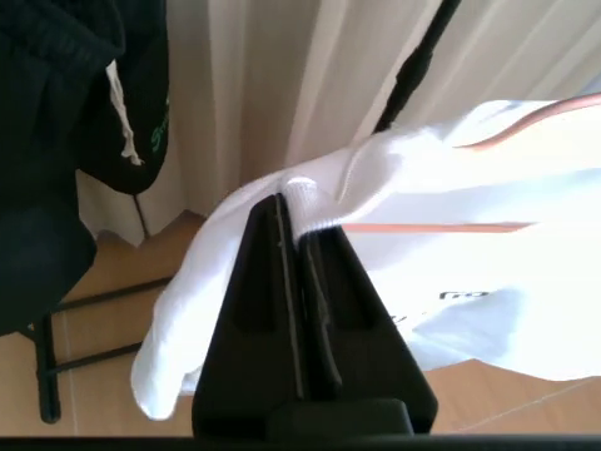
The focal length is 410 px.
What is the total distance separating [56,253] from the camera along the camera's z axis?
17.65 inches

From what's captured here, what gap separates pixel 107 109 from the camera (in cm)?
39.7

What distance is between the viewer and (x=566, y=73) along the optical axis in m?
1.188

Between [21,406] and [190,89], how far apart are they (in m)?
0.900

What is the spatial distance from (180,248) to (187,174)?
0.285 metres

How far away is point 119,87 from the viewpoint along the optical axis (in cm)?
39.5

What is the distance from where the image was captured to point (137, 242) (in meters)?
1.157

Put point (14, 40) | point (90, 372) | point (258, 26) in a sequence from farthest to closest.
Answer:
point (90, 372)
point (258, 26)
point (14, 40)

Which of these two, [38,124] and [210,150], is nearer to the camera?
[38,124]

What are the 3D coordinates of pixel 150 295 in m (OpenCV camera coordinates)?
(-0.437, 0.202, 1.142)

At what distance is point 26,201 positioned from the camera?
0.363 metres

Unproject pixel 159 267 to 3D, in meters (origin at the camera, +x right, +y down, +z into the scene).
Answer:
(-0.424, 0.125, 1.179)

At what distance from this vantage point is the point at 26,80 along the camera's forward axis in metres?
0.261

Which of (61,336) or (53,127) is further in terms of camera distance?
(61,336)

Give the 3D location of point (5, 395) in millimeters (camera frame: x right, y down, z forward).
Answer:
(-759, 439, 962)

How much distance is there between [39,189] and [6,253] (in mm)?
75

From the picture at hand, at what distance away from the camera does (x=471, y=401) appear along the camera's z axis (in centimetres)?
118.6

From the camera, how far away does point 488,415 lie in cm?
117.4

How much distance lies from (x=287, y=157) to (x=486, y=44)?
513mm

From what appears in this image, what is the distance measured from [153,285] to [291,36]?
77.8 centimetres

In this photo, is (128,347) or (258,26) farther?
(128,347)

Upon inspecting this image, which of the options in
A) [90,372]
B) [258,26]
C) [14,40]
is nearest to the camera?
[14,40]

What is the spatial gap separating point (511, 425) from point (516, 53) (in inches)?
38.46
